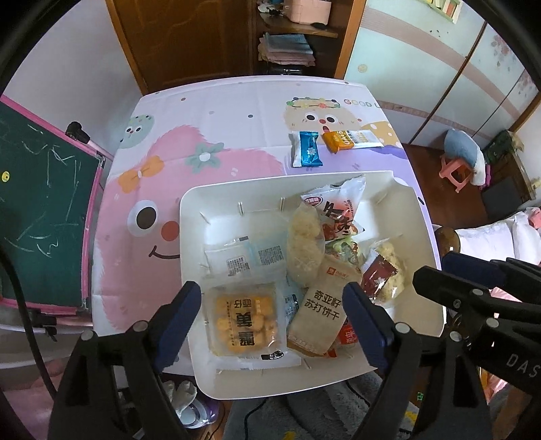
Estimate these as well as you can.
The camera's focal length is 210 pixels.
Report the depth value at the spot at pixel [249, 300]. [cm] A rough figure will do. Approximately 21 centimetres.
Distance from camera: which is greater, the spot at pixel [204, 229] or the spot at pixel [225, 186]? The spot at pixel [204, 229].
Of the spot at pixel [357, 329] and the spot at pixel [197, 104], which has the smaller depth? The spot at pixel [357, 329].
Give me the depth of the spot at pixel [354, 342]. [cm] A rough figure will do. Approximately 23 centimetres.
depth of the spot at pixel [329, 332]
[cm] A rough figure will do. Approximately 21 centimetres.
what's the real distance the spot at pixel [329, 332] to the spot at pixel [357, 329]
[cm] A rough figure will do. Approximately 14 centimetres.
